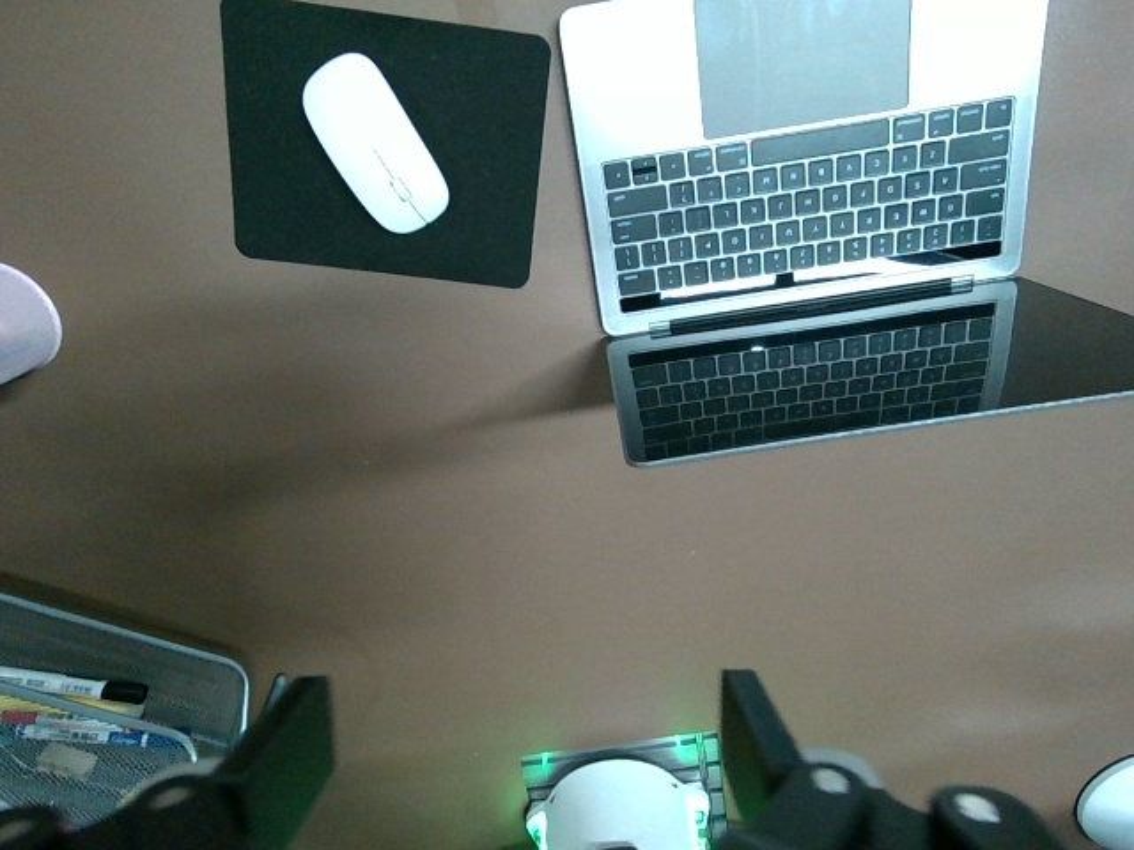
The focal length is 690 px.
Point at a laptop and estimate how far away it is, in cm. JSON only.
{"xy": [808, 151], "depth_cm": 45.2}
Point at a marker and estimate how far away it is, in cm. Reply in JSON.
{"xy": [54, 682], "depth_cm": 56.1}
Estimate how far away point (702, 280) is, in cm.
48.5
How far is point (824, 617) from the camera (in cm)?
60.5
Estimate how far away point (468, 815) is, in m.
0.698
